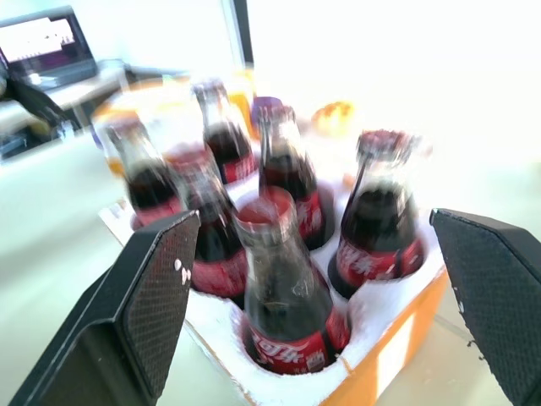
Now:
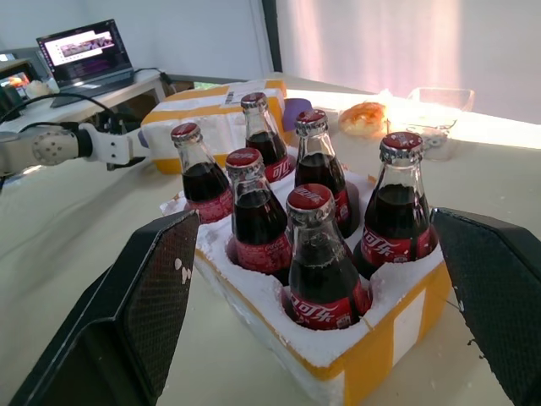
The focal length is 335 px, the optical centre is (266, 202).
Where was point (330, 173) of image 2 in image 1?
[298, 174]
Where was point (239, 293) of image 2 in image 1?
[188, 323]
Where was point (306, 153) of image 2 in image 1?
[270, 148]
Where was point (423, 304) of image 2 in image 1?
[411, 328]
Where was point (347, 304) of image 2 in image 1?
[320, 339]
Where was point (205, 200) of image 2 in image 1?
[153, 205]
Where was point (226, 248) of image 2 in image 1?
hidden
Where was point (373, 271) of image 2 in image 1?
[352, 291]
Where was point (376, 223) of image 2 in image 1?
[355, 232]
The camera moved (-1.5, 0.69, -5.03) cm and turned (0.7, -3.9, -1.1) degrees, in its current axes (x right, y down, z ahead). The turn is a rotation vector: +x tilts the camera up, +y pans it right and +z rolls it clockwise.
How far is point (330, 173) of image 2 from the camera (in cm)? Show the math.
In image 1: (298, 174)
Lens distortion: small
Without the rotation = (298, 174) rotated by (-0.7, 3.9, 1.1) degrees = (322, 179)
Shift in x = 322 - 330 = -8 px, too small to triangulate
Estimated depth: about 30.1 cm
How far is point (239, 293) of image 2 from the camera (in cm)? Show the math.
In image 1: (188, 323)
Lens distortion: small
Without the rotation = (188, 323) rotated by (-0.7, 3.9, 1.1) degrees = (209, 325)
Shift in y = 325 - 293 = 32 px
Pixels from centre = 325 - 202 = 123 px
Depth = (focal length * move down - pixels from centre * move ahead) / shift = (335 * 0.69 - 123 * (-5.03)) / 32 = (231.15 - (-618.69)) / 32 = 849.84 / 32 = 26.6 cm
